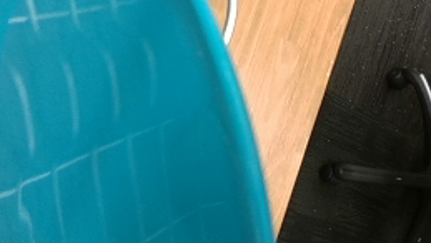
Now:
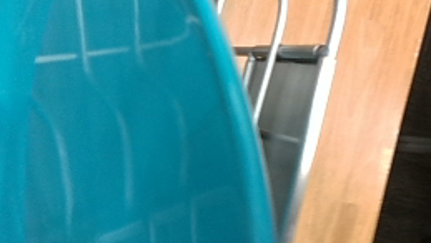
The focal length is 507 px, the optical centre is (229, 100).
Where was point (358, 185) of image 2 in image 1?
[270, 182]
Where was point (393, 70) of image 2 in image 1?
[307, 86]
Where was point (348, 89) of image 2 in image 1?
[266, 97]
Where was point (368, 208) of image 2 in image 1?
[278, 204]
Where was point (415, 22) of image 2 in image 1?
[328, 46]
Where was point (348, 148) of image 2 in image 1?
[263, 149]
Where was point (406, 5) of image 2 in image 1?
[321, 32]
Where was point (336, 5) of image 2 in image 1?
[228, 15]
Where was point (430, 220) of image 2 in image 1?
out of view
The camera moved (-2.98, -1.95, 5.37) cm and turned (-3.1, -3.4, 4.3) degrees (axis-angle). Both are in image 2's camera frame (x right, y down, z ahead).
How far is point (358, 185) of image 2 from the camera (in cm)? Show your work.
Match in image 1: (270, 182)
Lens distortion: small
Without the rotation = (270, 182) rotated by (3.1, 3.4, -4.3) degrees = (305, 150)
Disparity in x = 305 - 358 = -53 px
Pixels from centre = 305 - 229 = 76 px
Depth = (focal length * move right - pixels from centre * move ahead) / disparity = (507 * (-2.98) - 76 * 5.37) / (-53) = (-1510.86 - 408.12) / (-53) = -1918.98 / (-53) = 36.2 cm
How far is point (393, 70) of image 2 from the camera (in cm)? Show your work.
Match in image 1: (307, 86)
Lens distortion: small
Without the rotation = (307, 86) rotated by (3.1, 3.4, -4.3) degrees = (336, 51)
Disparity in x = 336 - 393 = -57 px
Pixels from centre = 336 - 229 = 107 px
Depth = (focal length * move right - pixels from centre * move ahead) / disparity = (507 * (-2.98) - 107 * 5.37) / (-57) = (-1510.86 - 574.59) / (-57) = -2085.45 / (-57) = 36.6 cm
